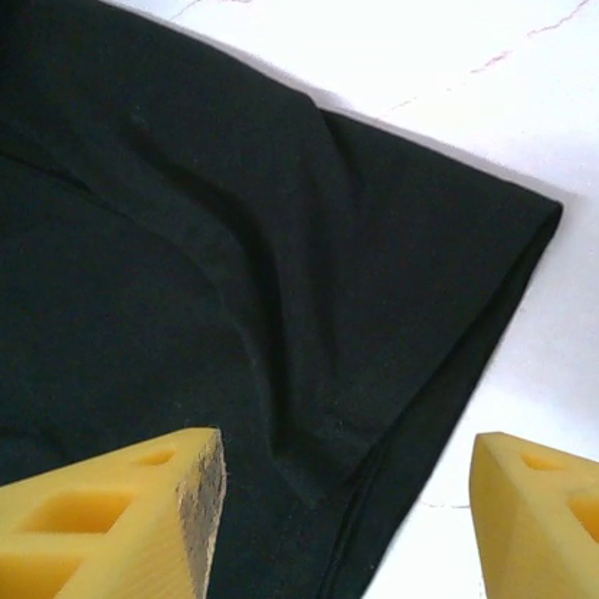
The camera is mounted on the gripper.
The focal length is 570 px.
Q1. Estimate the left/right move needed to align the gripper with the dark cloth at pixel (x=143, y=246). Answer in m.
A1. 0.10 meters to the left

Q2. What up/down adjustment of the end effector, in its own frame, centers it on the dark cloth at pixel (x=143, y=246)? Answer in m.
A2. 0.05 meters down

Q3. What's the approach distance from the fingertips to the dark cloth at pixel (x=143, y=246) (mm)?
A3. approx. 179 millimeters

